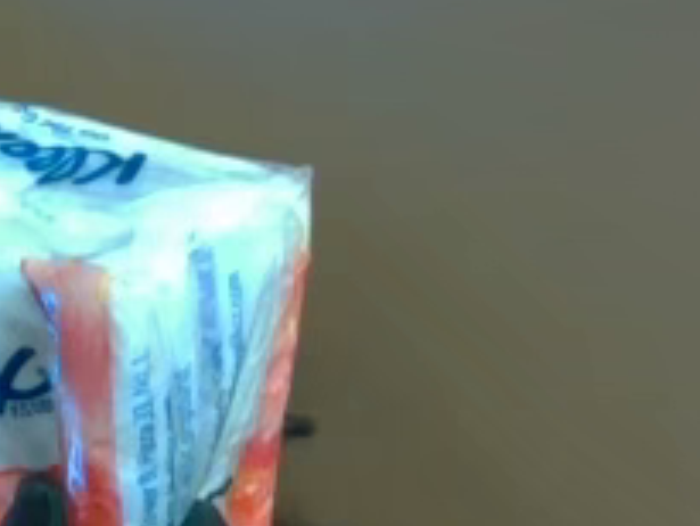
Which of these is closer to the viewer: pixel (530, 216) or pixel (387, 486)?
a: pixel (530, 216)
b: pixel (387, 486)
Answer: a
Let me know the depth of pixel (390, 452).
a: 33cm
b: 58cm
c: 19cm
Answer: a
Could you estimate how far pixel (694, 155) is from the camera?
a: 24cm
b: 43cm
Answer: a
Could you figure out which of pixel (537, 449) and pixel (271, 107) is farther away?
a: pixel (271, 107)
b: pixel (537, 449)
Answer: b
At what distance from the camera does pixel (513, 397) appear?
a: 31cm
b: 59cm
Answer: a
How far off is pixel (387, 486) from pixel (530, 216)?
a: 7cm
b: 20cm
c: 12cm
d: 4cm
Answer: c
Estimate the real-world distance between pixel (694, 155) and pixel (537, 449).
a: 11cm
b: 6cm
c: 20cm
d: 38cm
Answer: a
